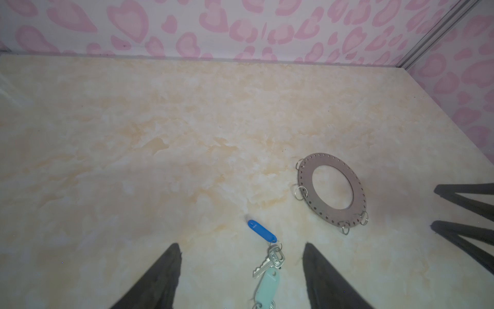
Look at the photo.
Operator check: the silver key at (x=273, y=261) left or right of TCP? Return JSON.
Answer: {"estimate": "right"}
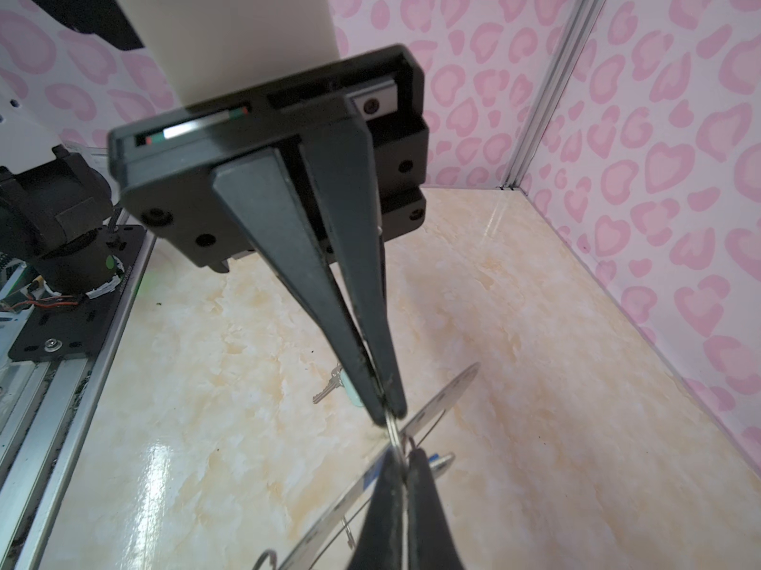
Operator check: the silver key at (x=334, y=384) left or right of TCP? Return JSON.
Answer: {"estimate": "left"}
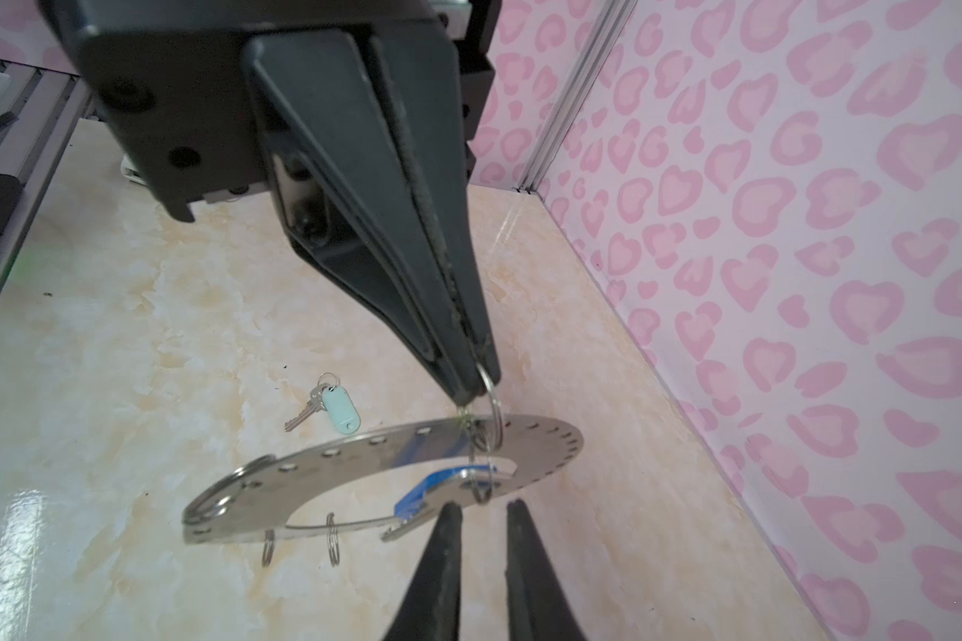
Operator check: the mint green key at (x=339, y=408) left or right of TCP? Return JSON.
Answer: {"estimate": "left"}
